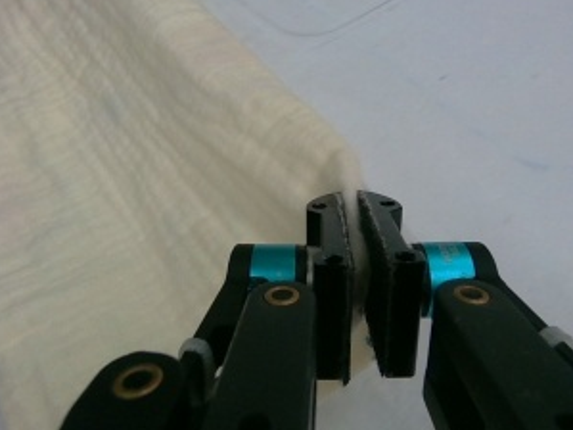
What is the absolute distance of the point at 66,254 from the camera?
0.564 ft

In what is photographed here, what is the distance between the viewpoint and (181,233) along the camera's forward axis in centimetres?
16.7

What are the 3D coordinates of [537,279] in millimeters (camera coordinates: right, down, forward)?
(86, 22, 138)

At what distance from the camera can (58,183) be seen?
0.19 metres

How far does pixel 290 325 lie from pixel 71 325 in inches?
4.60

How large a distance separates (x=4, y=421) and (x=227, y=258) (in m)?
0.08

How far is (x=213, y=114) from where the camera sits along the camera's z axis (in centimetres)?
19.4

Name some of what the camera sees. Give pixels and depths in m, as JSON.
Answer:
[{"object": "cloth", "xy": [119, 175], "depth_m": 0.188}]

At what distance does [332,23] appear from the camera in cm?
21.7

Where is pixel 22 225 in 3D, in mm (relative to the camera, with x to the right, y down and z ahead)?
(-113, 4, 183)

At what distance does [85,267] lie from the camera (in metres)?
0.17

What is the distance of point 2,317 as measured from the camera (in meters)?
0.16

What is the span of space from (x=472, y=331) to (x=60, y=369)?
129 mm

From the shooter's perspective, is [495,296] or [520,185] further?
[520,185]

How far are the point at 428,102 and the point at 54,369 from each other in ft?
0.58

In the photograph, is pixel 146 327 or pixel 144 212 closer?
pixel 146 327

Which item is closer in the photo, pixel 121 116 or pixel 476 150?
pixel 476 150

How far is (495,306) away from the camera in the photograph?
0.215ft
